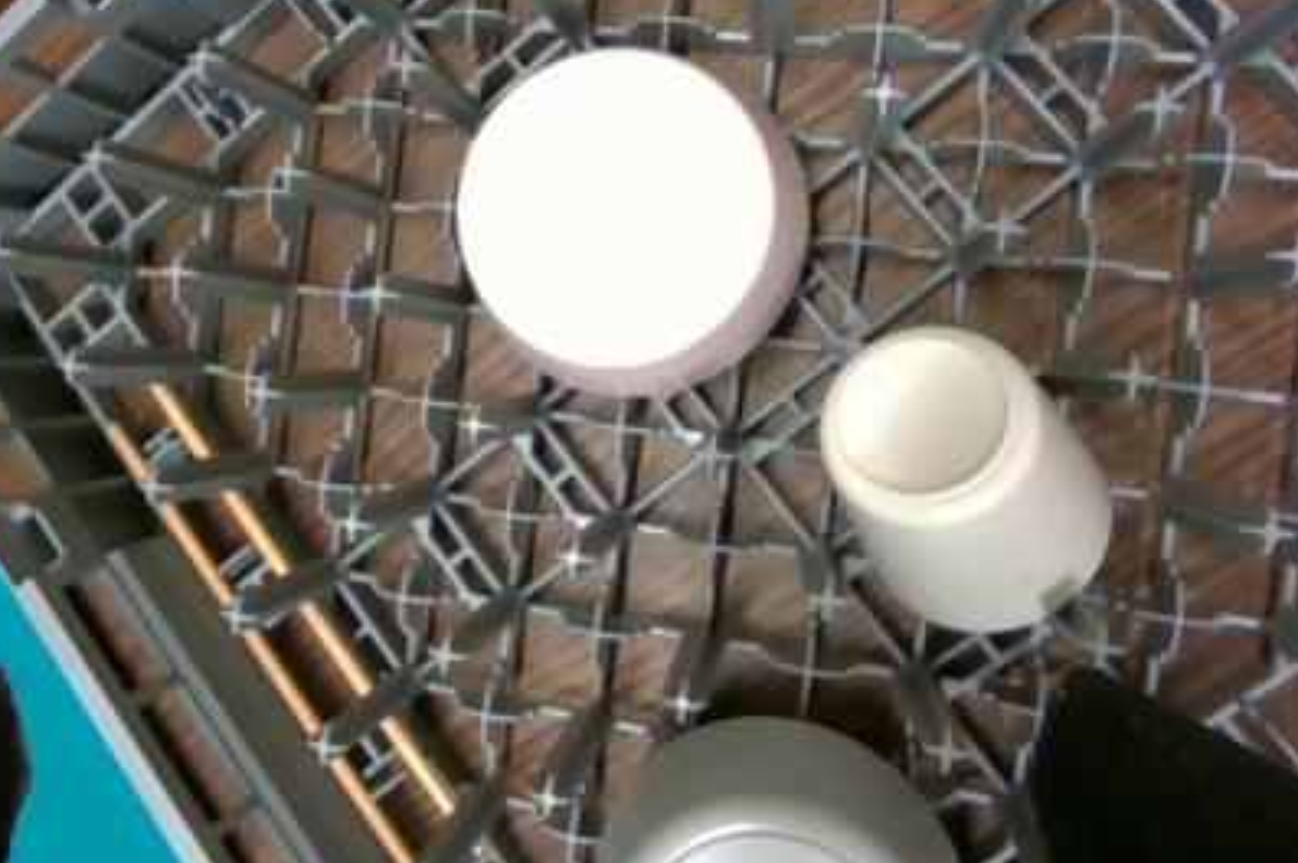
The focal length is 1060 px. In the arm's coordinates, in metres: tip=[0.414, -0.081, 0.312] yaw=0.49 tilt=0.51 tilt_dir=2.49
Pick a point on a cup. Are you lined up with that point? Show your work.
Cup: at (959, 462)
Spot straight below the gripper: (712, 452)
Gap right in the picture ~ 0.069 m
Gap up in the picture ~ 0.008 m
Picture right, in the arm's axes = (cos(yaw), sin(yaw)) = (cos(0.49), sin(0.49)) = (0.882, 0.471)
Picture up, in the arm's axes = (-sin(yaw), cos(yaw)) = (-0.471, 0.882)
Move = gap right * picture right + gap up * picture up = 0.069 * (0.882, 0.471) + 0.008 * (-0.471, 0.882) = (0.057, 0.040) m
New position = tip + move = (0.414, -0.081) + (0.057, 0.040) = (0.471, -0.041) m
Distance to move = sqrt(0.057**2 + 0.040**2) = 0.070 m
Lined up (within 0.02 m)? 0.070 >= 0.02, so no
